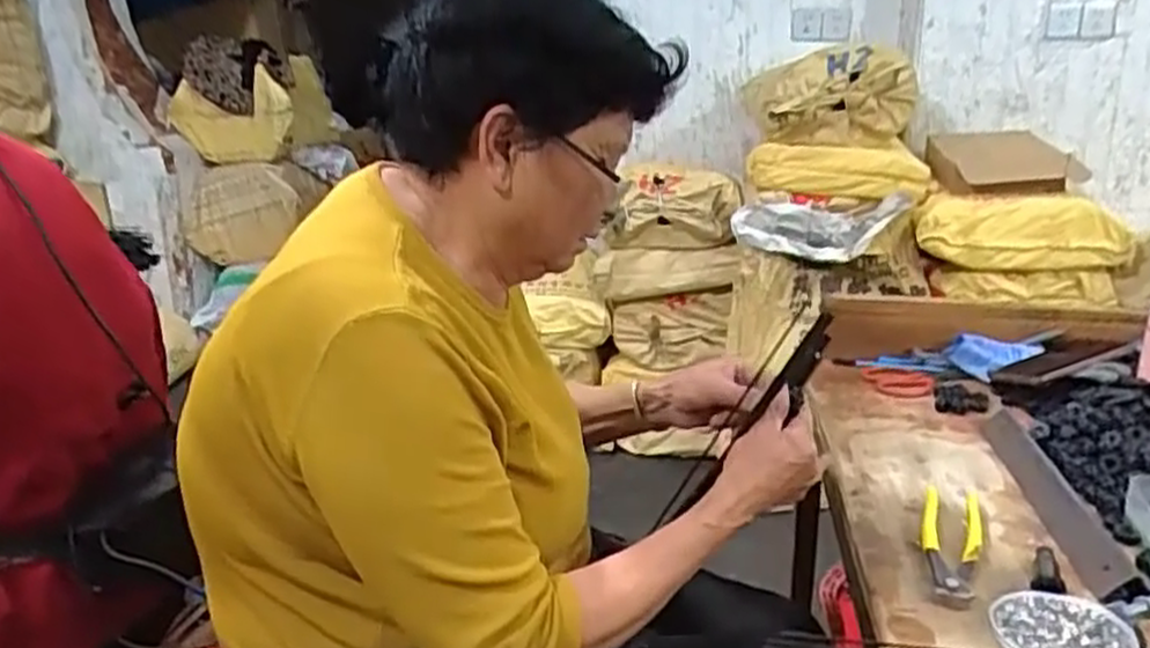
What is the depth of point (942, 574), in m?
0.738
